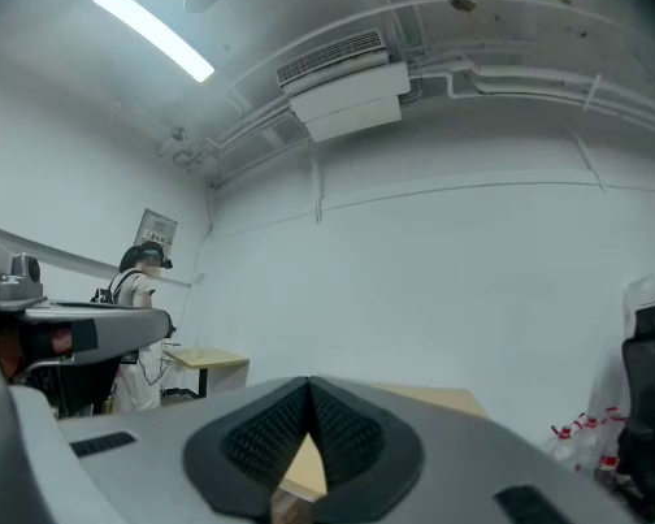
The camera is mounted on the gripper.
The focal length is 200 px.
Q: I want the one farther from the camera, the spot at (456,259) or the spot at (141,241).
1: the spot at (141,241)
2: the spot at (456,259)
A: 1
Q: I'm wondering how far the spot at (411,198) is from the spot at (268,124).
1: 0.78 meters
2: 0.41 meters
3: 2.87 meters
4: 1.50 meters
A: 4
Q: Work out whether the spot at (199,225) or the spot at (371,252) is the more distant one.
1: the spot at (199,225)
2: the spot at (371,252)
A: 1
